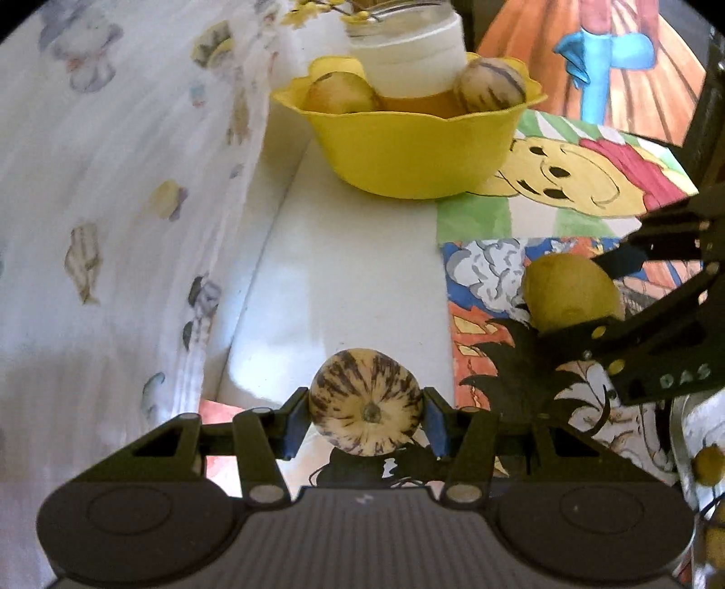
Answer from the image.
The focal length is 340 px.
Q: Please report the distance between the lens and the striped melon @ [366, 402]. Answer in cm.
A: 12.5
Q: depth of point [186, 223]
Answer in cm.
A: 13.1
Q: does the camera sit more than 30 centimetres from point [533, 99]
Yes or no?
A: no
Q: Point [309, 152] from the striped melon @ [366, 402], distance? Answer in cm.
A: 29.8
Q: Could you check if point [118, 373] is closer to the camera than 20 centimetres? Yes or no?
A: yes
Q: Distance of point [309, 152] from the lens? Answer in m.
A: 0.330
